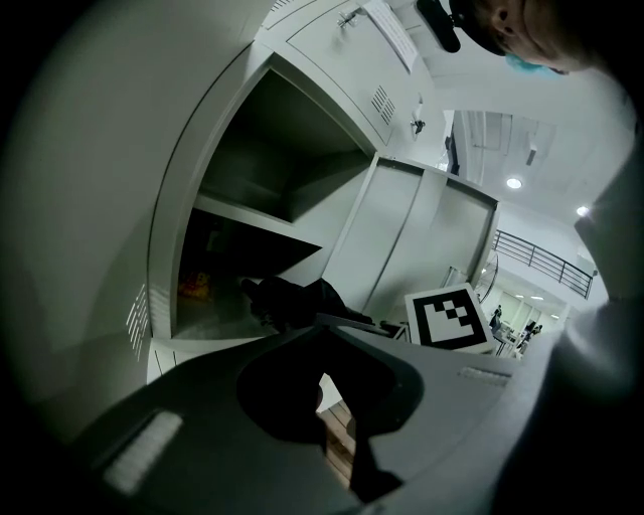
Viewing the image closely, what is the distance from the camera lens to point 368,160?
28.6 cm

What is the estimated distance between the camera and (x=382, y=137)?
0.802 ft

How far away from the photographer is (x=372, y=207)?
0.876ft

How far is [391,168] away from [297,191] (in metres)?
0.311

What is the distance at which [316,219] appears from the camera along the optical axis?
0.375m

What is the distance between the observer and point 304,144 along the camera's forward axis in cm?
37.4

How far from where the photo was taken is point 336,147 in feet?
1.079

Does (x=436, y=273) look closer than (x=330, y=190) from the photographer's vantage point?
Yes

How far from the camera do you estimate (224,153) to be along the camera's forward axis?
1.244 ft

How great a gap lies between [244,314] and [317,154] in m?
0.474

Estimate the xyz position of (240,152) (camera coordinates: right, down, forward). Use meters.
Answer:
(-0.270, -0.336, 0.407)

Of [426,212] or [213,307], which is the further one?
[213,307]

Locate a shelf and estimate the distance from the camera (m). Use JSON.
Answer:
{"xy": [262, 216], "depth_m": 0.233}

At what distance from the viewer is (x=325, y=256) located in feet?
1.085

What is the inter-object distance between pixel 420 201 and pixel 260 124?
44.2 centimetres

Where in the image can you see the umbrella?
(291,303)

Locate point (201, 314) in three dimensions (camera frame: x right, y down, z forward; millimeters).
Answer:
(-222, 110, 223)

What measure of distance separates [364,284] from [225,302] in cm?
29.3

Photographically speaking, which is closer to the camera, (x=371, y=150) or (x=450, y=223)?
(x=450, y=223)
